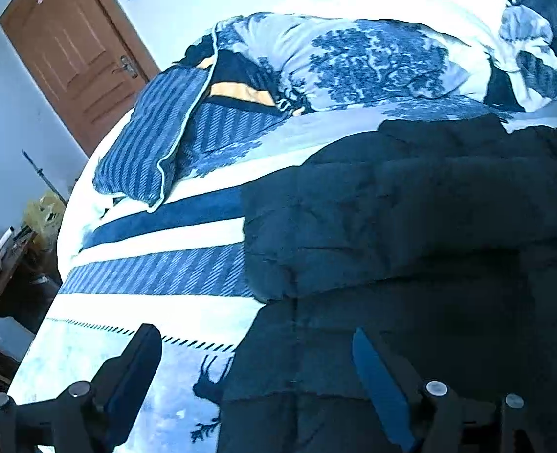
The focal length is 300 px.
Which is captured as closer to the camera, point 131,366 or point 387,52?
point 131,366

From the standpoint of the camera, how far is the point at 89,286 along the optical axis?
1.795 ft

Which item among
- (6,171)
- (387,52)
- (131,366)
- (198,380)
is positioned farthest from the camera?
(6,171)

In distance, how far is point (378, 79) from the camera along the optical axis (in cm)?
58.3

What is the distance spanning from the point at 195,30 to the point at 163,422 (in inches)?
73.00

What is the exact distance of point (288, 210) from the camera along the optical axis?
0.333 metres

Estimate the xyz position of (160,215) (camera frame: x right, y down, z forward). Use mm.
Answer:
(-263, -27, 637)

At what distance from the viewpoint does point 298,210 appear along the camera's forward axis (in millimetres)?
327

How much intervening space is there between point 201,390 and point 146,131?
63.1 cm

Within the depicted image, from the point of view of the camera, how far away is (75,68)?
1.567m

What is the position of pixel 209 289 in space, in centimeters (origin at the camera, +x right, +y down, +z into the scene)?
(-9.4, 8.7, 39.9)

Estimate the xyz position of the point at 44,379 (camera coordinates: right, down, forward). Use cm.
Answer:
(-42.7, 27.5, 37.3)

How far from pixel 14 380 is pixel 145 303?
0.439m

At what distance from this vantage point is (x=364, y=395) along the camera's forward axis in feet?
0.641

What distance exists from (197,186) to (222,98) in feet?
0.775

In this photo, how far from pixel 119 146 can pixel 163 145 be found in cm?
16.2

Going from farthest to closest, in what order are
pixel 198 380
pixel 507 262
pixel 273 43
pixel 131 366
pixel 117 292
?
pixel 273 43, pixel 117 292, pixel 198 380, pixel 507 262, pixel 131 366

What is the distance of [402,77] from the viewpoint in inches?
21.98

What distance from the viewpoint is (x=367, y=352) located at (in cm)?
9.5

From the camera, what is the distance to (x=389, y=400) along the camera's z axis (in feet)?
0.243

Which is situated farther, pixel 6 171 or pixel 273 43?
pixel 6 171

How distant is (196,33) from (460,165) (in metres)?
1.720
